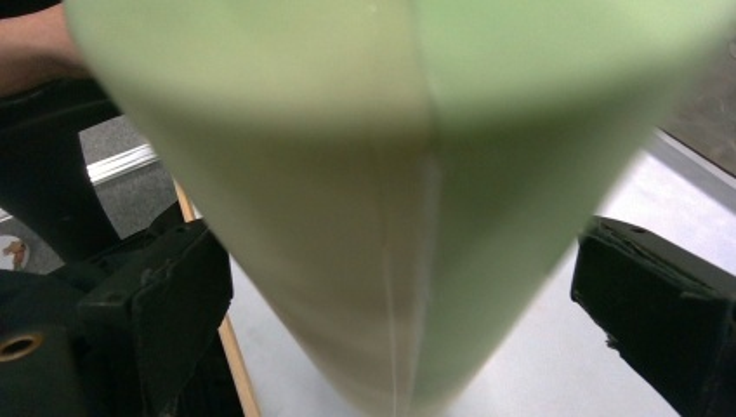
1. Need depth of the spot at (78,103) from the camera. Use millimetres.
Close to 347 millimetres.
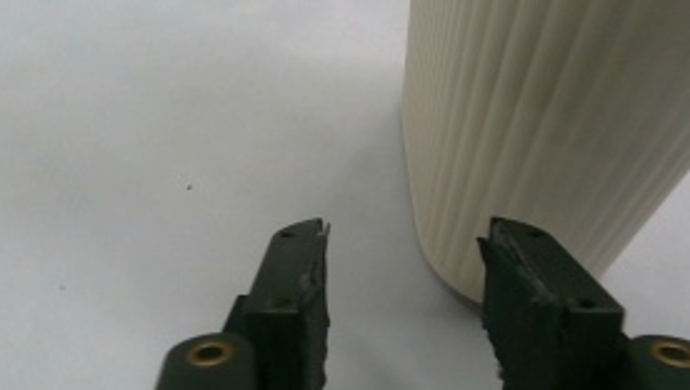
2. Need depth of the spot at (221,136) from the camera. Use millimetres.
Close to 185 millimetres.
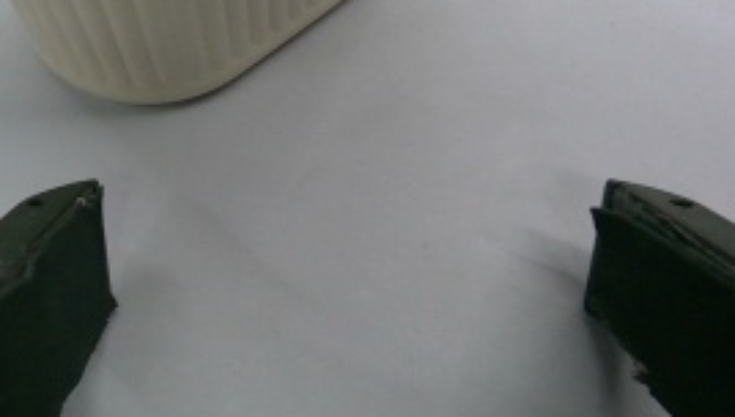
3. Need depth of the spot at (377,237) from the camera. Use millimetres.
Close to 110 millimetres.
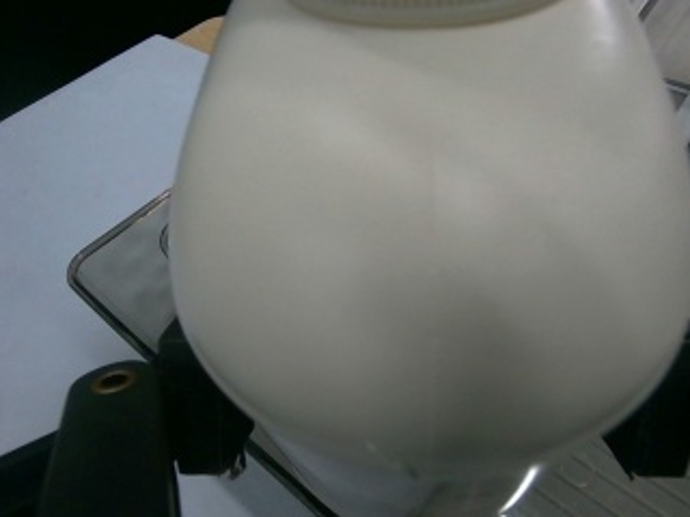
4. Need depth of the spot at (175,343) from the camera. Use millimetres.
Close to 75 millimetres.
